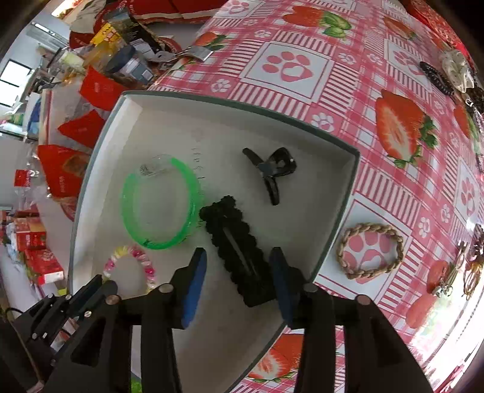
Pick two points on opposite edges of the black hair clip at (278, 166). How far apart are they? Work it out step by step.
Real size ≈ 2.3 cm
Opposite edges: (261, 176), (293, 158)
Apparent size = √((293 − 261)² + (176 − 158)²) = 37 px
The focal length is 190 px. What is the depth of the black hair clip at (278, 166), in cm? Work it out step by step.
Distance from the camera = focal length × real size ÷ apparent size = 190 × 2.3 ÷ 37 = 11.8 cm
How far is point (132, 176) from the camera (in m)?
0.143
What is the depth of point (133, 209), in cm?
14.8
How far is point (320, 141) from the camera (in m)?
0.099
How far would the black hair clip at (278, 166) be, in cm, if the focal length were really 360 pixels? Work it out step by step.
Distance from the camera = focal length × real size ÷ apparent size = 360 × 2.3 ÷ 37 = 22.4 cm
